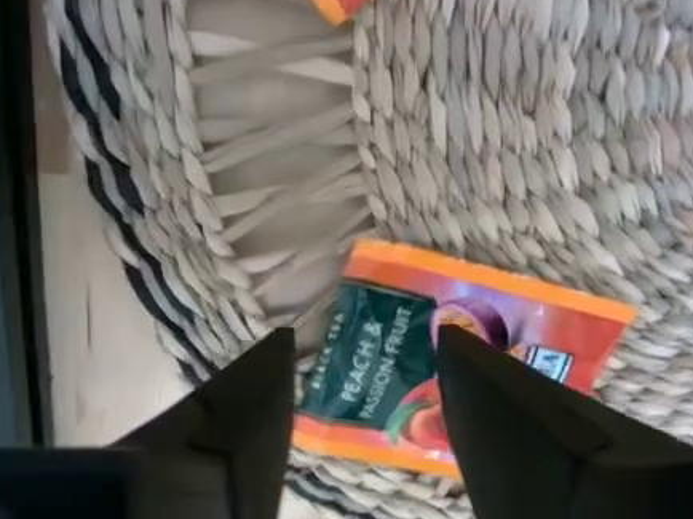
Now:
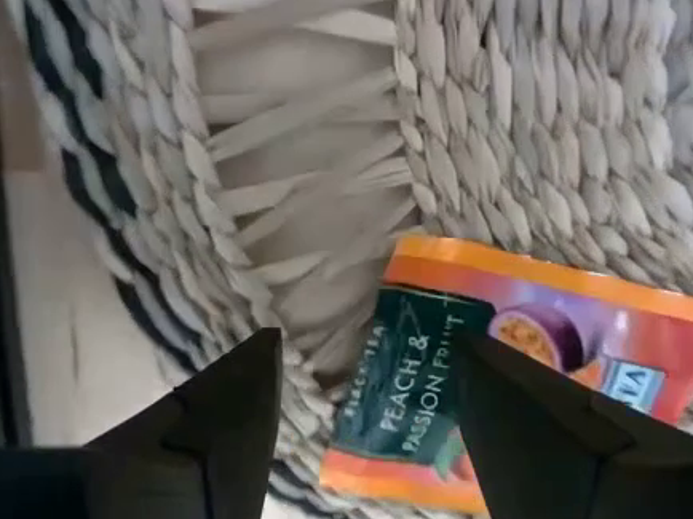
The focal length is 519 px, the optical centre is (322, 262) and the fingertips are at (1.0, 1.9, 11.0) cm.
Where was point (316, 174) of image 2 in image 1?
[289, 186]
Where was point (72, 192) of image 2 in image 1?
[93, 192]
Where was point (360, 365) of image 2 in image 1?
[324, 346]
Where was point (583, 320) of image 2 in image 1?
[509, 312]
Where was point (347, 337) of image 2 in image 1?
[311, 319]
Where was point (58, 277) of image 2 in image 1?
[77, 258]
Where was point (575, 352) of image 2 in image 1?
[502, 338]
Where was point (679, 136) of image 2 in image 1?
[583, 164]
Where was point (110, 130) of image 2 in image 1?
[125, 145]
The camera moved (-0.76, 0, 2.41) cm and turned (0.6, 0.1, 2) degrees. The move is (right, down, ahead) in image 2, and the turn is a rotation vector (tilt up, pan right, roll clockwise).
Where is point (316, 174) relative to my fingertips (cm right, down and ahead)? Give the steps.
Match in image 1: (289, 186)
Lens distortion: small
Corrected for the turn = (289, 186) rotated by (-0.6, -0.1, -2) degrees = (286, 193)
Parallax in x = 286 - 316 = -30 px
Pixels from centre = 286 - 322 = -36 px
Depth = (focal length * move right - pixels from centre * move ahead) / parallax = (519 * (-0.76) - (-36) * 2.41) / (-30) = (-394.44 - (-86.76)) / (-30) = -307.68 / (-30) = 10.3 cm
Right of the camera = (x - centre x) * depth / focal length = (316 - 322) * 10.3 / 519 = -0.1 cm
Down from the camera = (y - centre y) * depth / focal length = (174 - 262) * 10.3 / 519 = -1.7 cm
Offset = (right, down, depth) - fingertips = (-0.1, -1.7, 10.3) - (1.0, 1.9, 11.0) = (-1.1, -3.6, -0.7) cm
Between the fingers? no
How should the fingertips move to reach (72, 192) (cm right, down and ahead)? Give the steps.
Match in image 1: (93, 192)
Lens distortion: small
Corrected for the turn = (93, 192) rotated by (-0.6, -0.1, -2) degrees = (90, 206)
Parallax in x = 90 - 72 = 18 px
Pixels from centre = 90 - 322 = -232 px
Depth = (focal length * move right - pixels from centre * move ahead) / parallax = (519 * (-0.76) - (-232) * 2.41) / 18 = (-394.44 - (-559.12)) / 18 = 164.68 / 18 = 9.1 cm
Right of the camera = (x - centre x) * depth / focal length = (72 - 322) * 9.1 / 519 = -4.4 cm
Down from the camera = (y - centre y) * depth / focal length = (192 - 262) * 9.1 / 519 = -1.2 cm
Offset = (right, down, depth) - fingertips = (-4.4, -1.2, 9.1) - (1.0, 1.9, 11.0) = (-5.4, -3.1, -1.9) cm
Between the fingers? no
